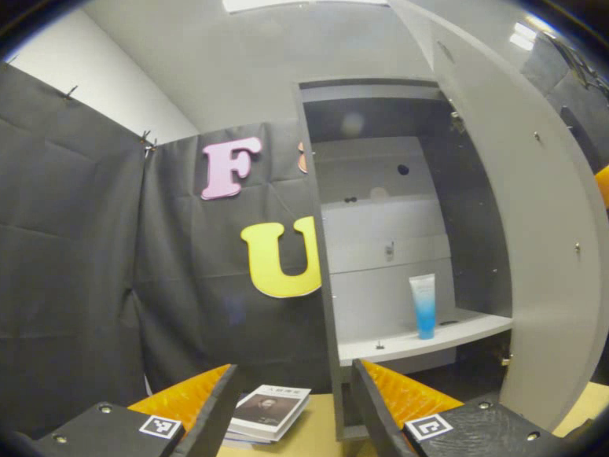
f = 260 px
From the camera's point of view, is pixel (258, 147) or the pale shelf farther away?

Pixel (258, 147).

